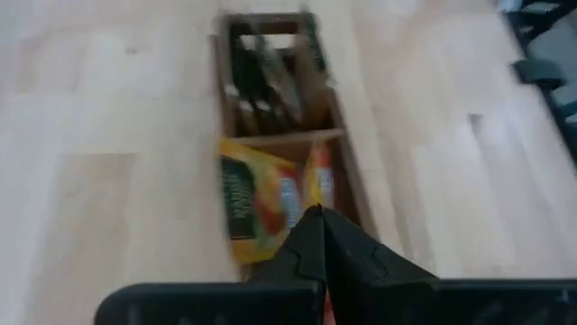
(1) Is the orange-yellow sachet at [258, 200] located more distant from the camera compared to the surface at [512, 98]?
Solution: no
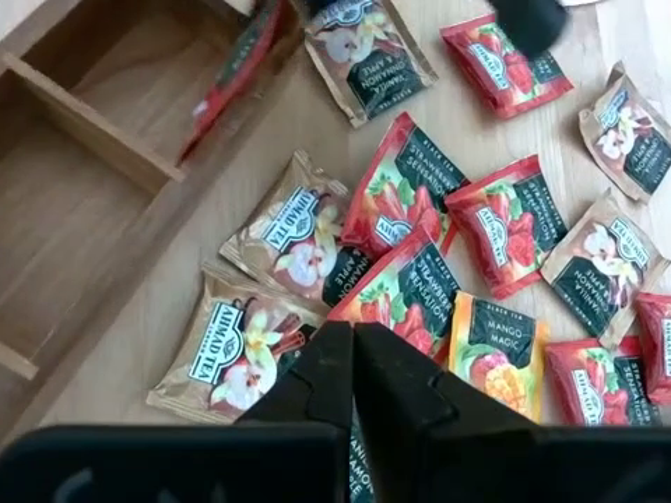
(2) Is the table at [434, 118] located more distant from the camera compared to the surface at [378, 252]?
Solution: yes
